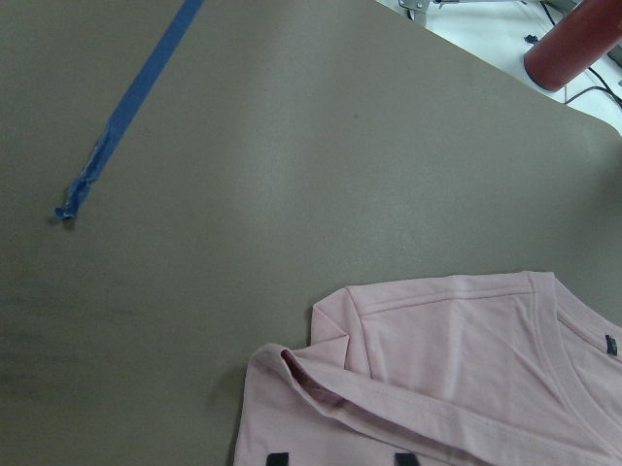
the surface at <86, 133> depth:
22.3 centimeters.
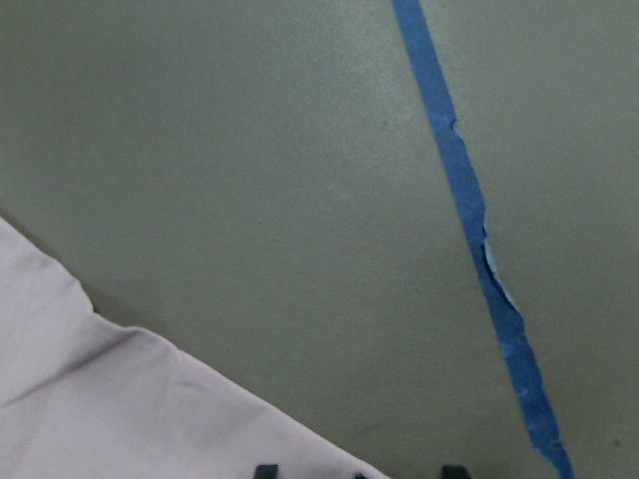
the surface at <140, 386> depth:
17.0 centimeters.
